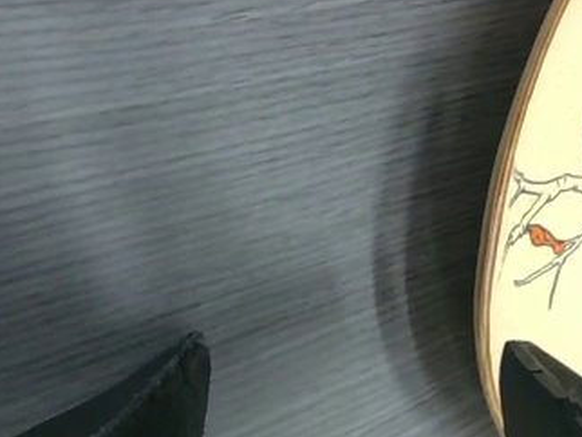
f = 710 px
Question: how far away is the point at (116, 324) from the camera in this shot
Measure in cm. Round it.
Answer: approximately 14 centimetres

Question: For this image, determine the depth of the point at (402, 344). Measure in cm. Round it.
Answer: approximately 18 centimetres

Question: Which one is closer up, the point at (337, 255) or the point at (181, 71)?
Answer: the point at (181, 71)

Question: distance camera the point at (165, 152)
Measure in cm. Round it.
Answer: approximately 15 centimetres

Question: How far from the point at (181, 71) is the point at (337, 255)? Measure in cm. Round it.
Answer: approximately 5 centimetres

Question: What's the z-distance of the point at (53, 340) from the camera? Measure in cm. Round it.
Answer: approximately 14 centimetres

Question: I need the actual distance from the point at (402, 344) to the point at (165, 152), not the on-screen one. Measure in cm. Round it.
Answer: approximately 8 centimetres

